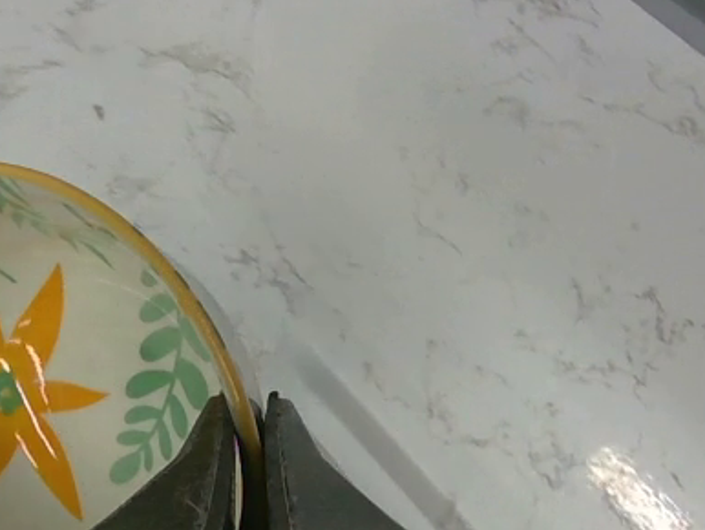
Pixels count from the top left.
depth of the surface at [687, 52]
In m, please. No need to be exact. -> approx. 0.34 m
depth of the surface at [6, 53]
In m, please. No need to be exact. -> approx. 0.43 m
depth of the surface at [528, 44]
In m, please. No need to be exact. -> approx. 0.36 m
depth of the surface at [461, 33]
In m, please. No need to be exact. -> approx. 0.36 m
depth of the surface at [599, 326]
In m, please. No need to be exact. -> approx. 0.32 m
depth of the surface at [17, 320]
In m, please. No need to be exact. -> approx. 0.17 m
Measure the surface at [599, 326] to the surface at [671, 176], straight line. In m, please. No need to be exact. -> approx. 0.07 m
